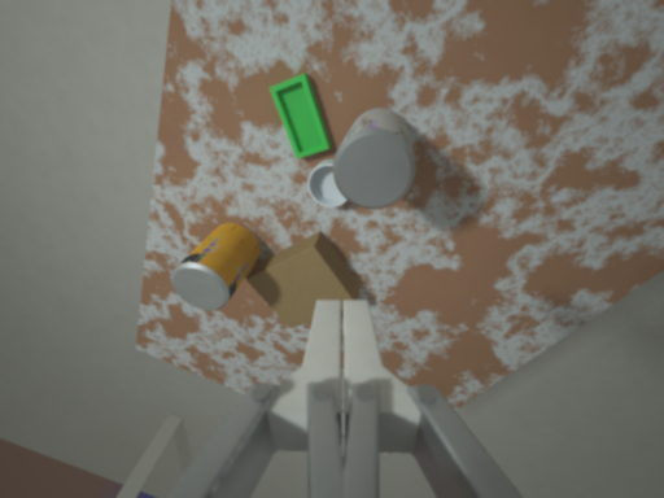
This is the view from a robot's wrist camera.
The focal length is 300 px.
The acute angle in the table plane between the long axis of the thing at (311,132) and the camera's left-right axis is 71°.
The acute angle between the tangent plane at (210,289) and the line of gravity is 90°.
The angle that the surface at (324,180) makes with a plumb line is 90°.
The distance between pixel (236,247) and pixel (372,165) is 232 mm.
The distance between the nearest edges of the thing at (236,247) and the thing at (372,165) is 183 mm.
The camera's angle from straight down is 34°.
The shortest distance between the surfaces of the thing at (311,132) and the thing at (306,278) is 104 mm.
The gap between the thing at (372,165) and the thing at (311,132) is 23 mm.
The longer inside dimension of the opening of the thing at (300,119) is 67 mm.
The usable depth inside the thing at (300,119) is 8 mm.
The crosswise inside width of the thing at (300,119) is 30 mm.
